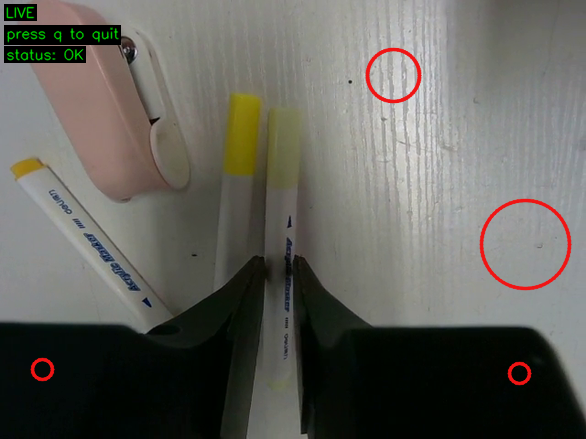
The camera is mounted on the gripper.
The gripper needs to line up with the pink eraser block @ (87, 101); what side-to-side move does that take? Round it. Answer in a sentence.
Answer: The side-to-side move that centers the gripper on the pink eraser block @ (87, 101) is 6 centimetres to the left.
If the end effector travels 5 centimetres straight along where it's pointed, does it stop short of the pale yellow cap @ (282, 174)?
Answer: no
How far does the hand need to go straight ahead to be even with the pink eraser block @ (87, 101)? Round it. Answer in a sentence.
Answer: Along where the gripper points, the separation between its tips and the pink eraser block @ (87, 101) is 2 centimetres.
